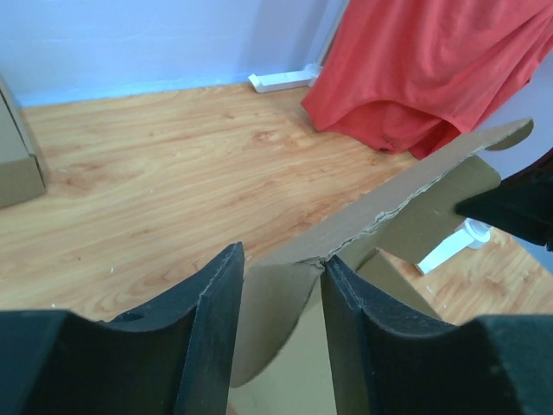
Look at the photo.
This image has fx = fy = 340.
How far is the point at (476, 15) located from the point at (168, 178)?
A: 246 millimeters B: 56 millimeters C: 516 millimeters D: 118 millimeters
=> C
whats closer to the camera the point at (168, 178) or the point at (337, 175)
A: the point at (168, 178) B: the point at (337, 175)
=> A
Depth of the point at (219, 387) from the viewer?
A: 33 millimeters B: 102 millimeters C: 58 millimeters
=> B
The point at (476, 15) is how far from the camera?
A: 496 millimeters B: 773 millimeters C: 1206 millimeters
=> A
am i right that the point at (166, 14) is further from camera than the point at (239, 264)
A: No B: Yes
=> B
From this vantage point, how far off is the point at (374, 19)?
A: 497 millimeters B: 1071 millimeters
=> A
